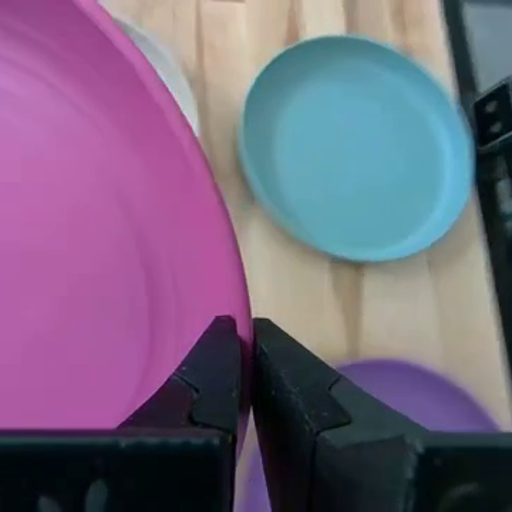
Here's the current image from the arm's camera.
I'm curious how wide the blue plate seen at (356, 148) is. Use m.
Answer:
0.189m.
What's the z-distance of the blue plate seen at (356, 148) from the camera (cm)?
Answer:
37.2cm.
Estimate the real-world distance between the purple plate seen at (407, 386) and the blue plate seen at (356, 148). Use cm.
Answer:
18.7cm.
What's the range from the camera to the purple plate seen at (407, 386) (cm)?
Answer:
32.7cm.
